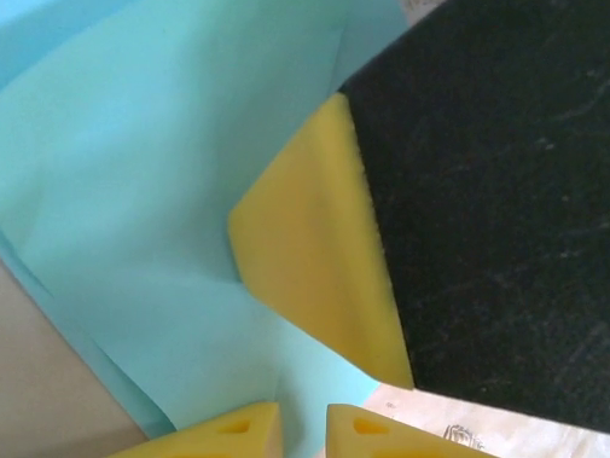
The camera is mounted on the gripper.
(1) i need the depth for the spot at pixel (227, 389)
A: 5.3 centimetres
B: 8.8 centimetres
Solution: B: 8.8 centimetres
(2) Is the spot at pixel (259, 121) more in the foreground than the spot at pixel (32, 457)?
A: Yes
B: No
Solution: B: No
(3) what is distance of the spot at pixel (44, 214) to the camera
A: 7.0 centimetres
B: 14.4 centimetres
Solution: A: 7.0 centimetres
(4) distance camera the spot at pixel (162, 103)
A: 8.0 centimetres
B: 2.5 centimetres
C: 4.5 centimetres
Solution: A: 8.0 centimetres
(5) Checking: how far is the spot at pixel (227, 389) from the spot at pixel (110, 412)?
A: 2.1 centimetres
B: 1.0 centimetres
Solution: A: 2.1 centimetres
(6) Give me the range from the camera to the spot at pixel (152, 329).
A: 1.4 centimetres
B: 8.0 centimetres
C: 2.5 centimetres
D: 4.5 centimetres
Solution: B: 8.0 centimetres
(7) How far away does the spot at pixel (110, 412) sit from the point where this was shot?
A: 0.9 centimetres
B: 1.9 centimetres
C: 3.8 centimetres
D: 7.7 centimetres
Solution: D: 7.7 centimetres
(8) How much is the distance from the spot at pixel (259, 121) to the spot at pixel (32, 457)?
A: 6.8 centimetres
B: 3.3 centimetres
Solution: A: 6.8 centimetres
